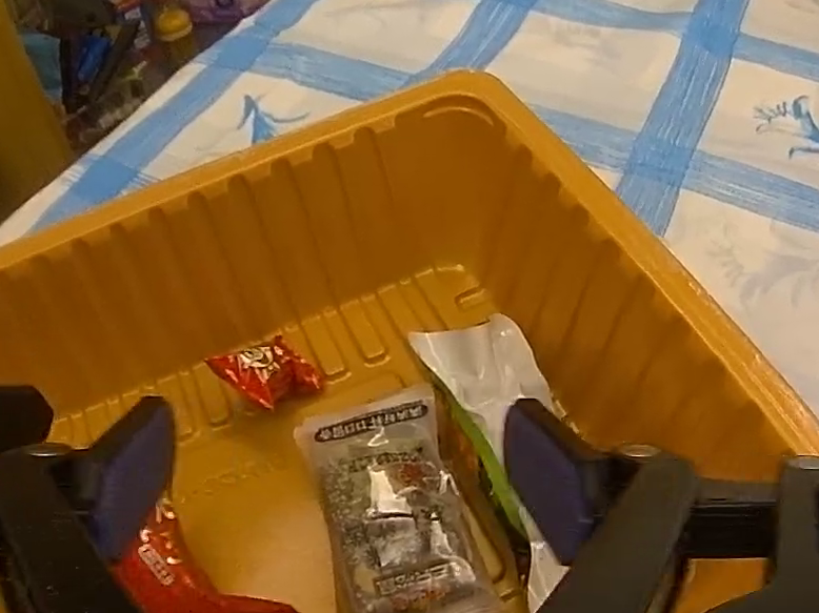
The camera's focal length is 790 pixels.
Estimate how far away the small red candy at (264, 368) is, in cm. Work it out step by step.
Physical span ≈ 2.1 cm
Endpoints: (256, 345), (277, 406)
Span in the image = √((277 − 256)² + (406 − 345)²) = 65 px
Distance from the camera = focal length × physical span / span in the image = 790 × 2.1 / 65 = 25.5 cm
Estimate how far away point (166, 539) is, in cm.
20.4
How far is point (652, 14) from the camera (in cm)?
39.9
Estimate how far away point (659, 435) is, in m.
0.21
